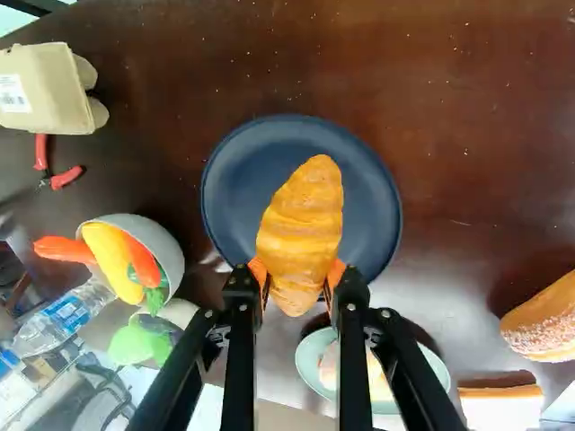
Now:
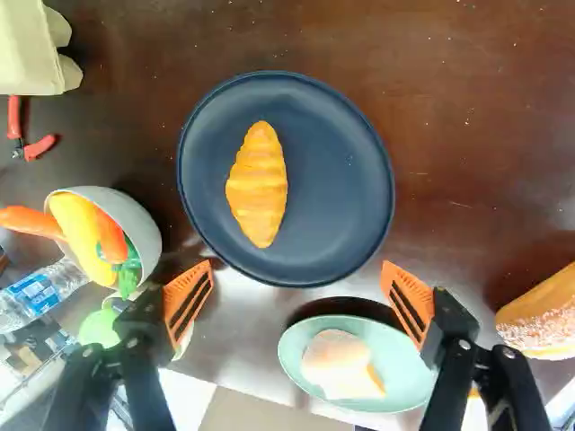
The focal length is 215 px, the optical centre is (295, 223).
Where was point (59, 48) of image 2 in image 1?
[87, 92]
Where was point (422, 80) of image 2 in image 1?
[423, 117]
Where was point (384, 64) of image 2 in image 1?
[389, 104]
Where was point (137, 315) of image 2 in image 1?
moved
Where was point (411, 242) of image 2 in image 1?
[419, 257]
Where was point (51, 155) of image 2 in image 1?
[76, 184]
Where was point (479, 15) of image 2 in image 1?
[474, 60]
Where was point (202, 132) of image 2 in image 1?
[223, 165]
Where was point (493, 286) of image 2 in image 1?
[496, 295]
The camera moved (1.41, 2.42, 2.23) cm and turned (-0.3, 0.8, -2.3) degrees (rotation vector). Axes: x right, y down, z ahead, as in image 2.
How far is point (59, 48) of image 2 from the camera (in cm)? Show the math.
Same point in image 1: (87, 92)
Lens distortion: too large to triangulate
Depth by eye ~ 24.2 cm
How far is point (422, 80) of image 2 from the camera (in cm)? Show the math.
Same point in image 1: (423, 117)
Lens distortion: small
Corrected for the turn = (423, 117) rotated by (0.3, -0.8, 2.3) degrees = (423, 122)
Disparity in y = 122 - 80 = 42 px
Pixels from centre = 122 - 223 = -101 px
Depth = (focal length * move down - pixels from centre * move ahead) / disparity = (215 * 2.42 - (-101) * 2.23) / 42 = (520.3 - (-225.23)) / 42 = 745.53 / 42 = 17.8 cm
